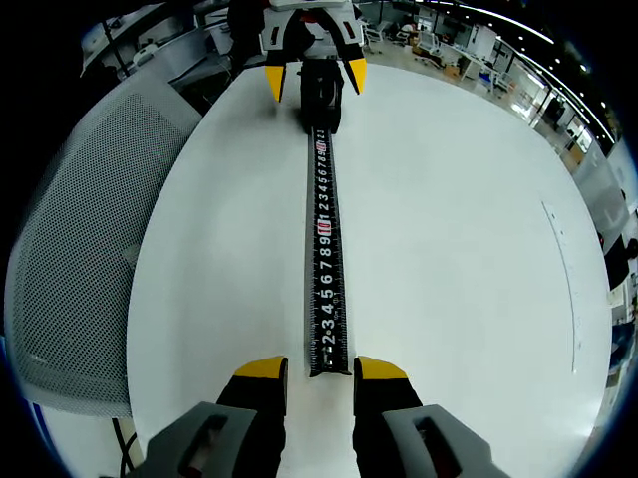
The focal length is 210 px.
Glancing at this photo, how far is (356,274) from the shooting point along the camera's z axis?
15.2 cm

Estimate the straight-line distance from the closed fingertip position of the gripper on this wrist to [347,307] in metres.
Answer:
0.034

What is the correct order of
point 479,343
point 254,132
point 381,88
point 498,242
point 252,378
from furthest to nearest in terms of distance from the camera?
point 381,88 → point 254,132 → point 498,242 → point 479,343 → point 252,378

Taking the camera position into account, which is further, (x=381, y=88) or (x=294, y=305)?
(x=381, y=88)

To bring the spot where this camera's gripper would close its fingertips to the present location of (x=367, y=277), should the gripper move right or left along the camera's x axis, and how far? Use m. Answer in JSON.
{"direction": "right", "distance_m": 0.029}

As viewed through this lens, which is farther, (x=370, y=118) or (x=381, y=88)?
(x=381, y=88)

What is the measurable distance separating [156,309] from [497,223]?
0.351 meters

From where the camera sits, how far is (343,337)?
0.128m

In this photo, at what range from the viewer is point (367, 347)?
0.134 metres

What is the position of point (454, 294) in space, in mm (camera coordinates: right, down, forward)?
(107, 33, 144)

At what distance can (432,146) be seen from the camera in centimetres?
20.7

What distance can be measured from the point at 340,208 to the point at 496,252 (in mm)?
164

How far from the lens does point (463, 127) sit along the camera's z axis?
23.1cm

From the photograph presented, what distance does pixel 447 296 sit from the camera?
144mm

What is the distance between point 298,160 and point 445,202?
15.0cm

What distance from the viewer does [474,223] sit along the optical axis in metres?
0.168

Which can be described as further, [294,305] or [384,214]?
[384,214]

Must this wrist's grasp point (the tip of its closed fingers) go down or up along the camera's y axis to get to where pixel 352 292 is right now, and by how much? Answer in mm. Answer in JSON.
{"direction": "up", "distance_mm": 34}

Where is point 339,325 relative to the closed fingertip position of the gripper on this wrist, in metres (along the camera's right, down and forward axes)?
(0.007, -0.016, 0.005)

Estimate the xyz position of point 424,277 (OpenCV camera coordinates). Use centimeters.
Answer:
(8.0, 1.8, 15.0)

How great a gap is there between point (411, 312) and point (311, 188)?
5.06 inches

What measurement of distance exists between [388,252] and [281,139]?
16.7cm

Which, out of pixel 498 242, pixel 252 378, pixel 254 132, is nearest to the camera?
pixel 252 378

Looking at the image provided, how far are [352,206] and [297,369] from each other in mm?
135

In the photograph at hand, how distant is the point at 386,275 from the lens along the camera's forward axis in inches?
5.98

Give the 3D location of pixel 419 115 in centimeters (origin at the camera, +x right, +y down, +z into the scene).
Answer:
(14.2, -20.3, 23.4)

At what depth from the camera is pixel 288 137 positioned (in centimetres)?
20.9
